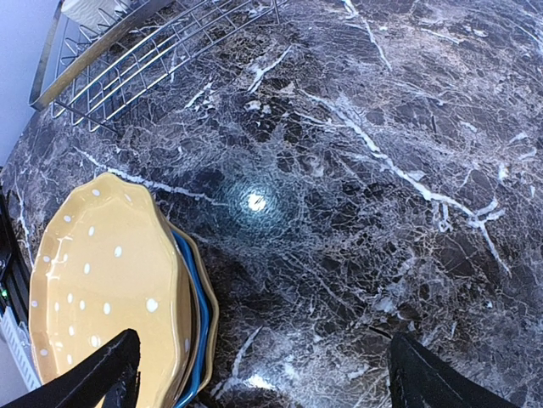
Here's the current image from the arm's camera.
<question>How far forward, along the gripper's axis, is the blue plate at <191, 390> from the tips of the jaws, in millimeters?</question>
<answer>26</answer>
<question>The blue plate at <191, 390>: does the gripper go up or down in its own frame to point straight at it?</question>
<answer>down</answer>
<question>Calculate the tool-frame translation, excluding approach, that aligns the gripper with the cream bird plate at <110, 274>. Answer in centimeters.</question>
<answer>10.6 left; 3.3 down</answer>
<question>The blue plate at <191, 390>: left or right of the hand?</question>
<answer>left</answer>
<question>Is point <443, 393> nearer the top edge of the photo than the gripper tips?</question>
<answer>no</answer>
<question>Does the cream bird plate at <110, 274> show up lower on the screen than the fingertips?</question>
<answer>no</answer>
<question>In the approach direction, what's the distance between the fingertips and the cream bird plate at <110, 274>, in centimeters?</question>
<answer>7.8</answer>
